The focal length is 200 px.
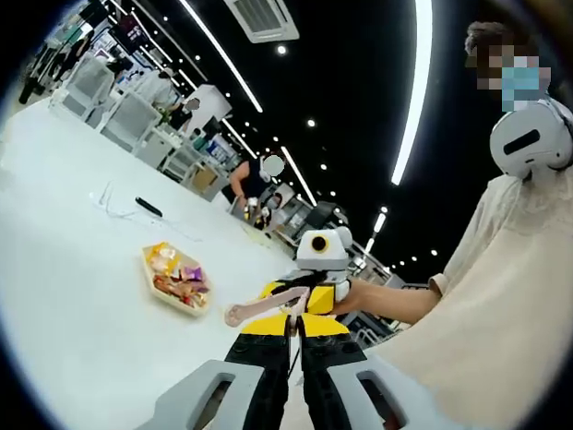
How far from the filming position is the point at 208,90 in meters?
4.698

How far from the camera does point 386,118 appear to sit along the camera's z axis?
238.9 cm

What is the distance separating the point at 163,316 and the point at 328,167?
4993 mm

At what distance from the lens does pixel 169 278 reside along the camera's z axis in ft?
1.228

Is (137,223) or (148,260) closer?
(148,260)

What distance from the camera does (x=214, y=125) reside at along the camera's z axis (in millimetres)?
3632

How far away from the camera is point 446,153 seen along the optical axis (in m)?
1.935

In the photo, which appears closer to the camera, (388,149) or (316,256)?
(316,256)

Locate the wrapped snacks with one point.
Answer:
(180,278)

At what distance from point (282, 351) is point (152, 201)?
0.770 meters

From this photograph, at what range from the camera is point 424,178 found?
262.9 centimetres

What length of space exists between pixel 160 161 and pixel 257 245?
2.206 m

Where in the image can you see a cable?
[122, 216]

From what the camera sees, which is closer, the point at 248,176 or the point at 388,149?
the point at 248,176

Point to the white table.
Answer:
(74, 300)

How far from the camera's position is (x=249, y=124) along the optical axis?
5847 mm

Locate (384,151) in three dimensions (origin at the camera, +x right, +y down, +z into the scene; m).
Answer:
(1.701, -1.122, 2.997)

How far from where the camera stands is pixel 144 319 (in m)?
0.234

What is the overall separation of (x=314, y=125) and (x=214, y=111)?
3.354 meters

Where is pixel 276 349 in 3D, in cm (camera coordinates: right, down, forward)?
(-0.4, 5.3, 6.5)
